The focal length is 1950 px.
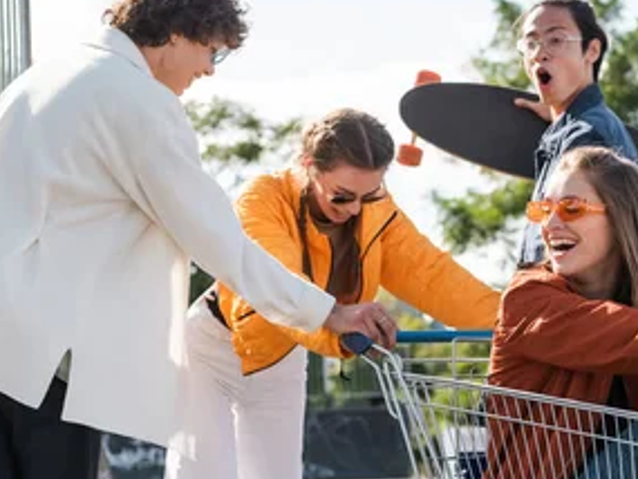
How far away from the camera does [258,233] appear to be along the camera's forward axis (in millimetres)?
5757

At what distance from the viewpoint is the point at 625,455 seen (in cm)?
427

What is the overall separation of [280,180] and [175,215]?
1211 millimetres

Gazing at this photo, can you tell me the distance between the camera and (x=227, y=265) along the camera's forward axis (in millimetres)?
4830

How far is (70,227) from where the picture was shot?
4.73 meters

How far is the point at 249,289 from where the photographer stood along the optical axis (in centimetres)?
490

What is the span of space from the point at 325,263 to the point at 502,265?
136 feet

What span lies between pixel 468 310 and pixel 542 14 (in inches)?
36.2

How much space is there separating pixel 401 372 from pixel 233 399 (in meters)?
1.85

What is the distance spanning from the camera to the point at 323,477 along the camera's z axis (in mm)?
27090

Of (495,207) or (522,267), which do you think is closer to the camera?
(522,267)

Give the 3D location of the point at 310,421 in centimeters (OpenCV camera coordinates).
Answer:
(-12, 257, 2756)

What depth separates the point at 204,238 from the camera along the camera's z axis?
479 cm

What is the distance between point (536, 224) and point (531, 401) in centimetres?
97

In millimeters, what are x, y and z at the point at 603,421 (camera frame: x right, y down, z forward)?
(635, 408, 4344)

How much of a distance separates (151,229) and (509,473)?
1.13 metres

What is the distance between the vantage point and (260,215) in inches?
229

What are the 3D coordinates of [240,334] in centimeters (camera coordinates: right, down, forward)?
(-23, 28, 582)

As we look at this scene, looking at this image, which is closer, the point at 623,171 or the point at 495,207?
the point at 623,171

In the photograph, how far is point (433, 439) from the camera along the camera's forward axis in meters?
4.38

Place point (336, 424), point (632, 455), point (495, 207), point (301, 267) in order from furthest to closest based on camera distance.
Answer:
point (495, 207), point (336, 424), point (301, 267), point (632, 455)

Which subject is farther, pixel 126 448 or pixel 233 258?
pixel 126 448

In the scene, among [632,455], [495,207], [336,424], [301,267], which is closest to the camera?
[632,455]
